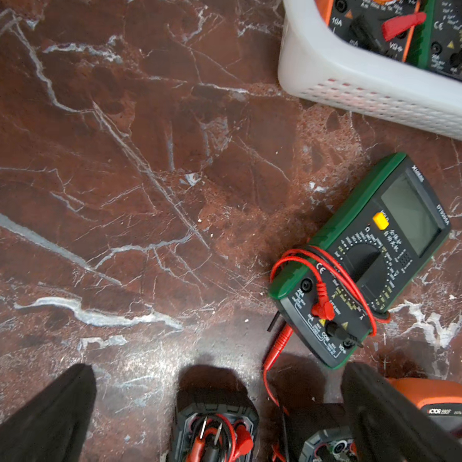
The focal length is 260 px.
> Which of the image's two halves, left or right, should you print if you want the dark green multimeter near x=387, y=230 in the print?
Right
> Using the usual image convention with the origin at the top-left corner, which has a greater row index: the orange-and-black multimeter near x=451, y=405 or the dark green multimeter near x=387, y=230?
The orange-and-black multimeter
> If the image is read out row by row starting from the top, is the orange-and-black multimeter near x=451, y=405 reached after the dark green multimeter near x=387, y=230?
Yes
